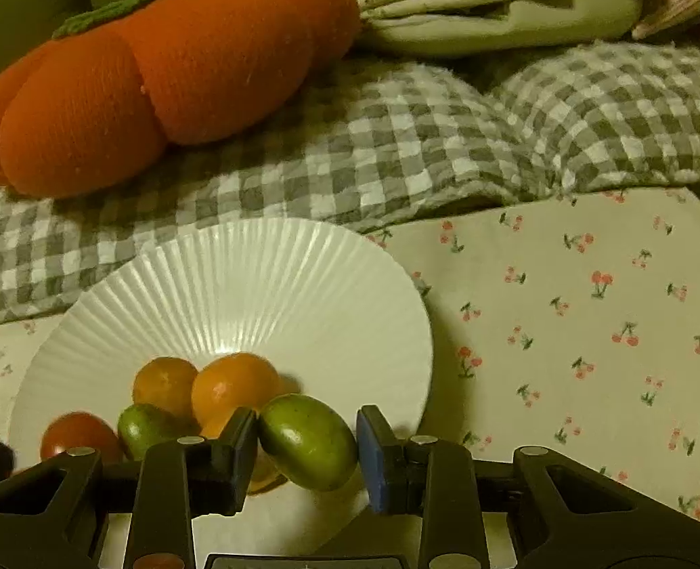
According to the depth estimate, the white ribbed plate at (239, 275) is 0.282 m from the camera.
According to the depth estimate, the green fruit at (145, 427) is 0.196 m from the camera.
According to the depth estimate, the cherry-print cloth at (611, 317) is 0.235 m from the camera.
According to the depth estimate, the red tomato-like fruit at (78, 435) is 0.182 m from the camera.
